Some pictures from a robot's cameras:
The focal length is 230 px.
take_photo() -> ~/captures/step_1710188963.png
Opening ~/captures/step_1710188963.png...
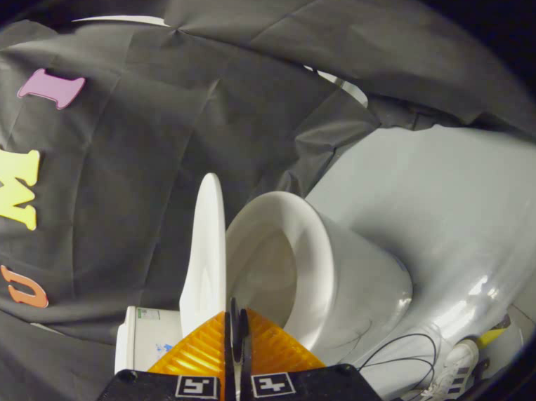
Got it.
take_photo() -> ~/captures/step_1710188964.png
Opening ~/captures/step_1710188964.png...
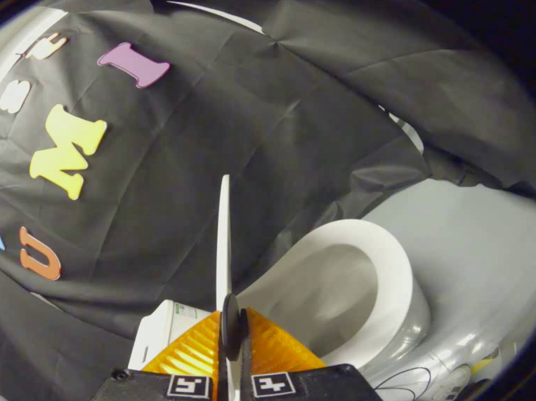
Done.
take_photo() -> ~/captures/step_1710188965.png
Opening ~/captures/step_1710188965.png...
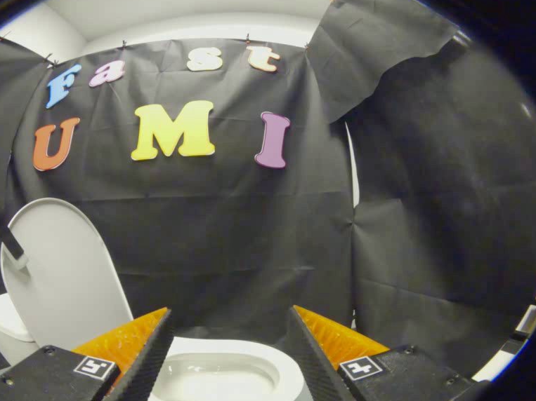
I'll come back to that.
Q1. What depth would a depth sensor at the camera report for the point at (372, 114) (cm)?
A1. 76.0

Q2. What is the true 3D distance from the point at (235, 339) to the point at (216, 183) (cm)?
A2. 96.3

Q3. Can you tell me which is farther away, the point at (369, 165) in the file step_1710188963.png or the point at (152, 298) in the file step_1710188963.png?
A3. point at (152, 298) in the file step_1710188963.png

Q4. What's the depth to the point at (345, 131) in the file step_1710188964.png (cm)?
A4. 87.0

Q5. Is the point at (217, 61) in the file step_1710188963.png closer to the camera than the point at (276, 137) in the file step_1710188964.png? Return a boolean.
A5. True

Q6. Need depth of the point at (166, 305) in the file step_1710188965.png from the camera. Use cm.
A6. 95.6

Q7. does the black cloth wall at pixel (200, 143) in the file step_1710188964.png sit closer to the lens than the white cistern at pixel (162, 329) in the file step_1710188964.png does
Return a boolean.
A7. False

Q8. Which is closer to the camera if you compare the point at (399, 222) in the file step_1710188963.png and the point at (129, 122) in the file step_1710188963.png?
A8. point at (399, 222) in the file step_1710188963.png

